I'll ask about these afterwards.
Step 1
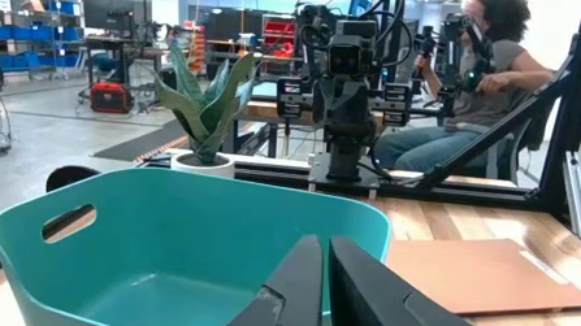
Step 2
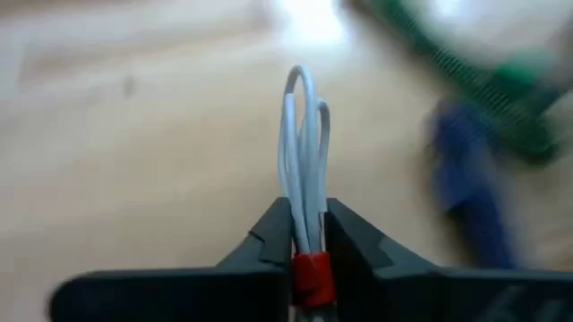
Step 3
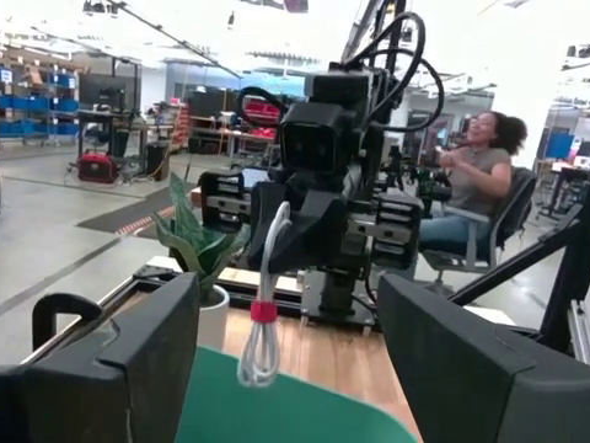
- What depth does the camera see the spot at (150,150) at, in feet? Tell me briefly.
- Around 17.1 feet.
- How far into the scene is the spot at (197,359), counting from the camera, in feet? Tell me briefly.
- Close to 1.2 feet.
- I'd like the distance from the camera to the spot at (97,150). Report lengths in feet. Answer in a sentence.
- The spot at (97,150) sits about 16.7 feet away.
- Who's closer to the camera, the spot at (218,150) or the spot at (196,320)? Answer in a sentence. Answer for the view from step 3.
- The spot at (196,320) is nearer the lens.
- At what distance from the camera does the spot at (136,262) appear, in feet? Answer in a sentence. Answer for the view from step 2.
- It's roughly 0.4 feet from the lens.
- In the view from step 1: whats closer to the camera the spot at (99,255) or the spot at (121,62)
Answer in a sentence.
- That would be the spot at (99,255).
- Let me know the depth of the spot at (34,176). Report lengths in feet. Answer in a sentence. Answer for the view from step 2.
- It's about 0.5 feet away.
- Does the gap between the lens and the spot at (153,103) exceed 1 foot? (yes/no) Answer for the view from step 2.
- No
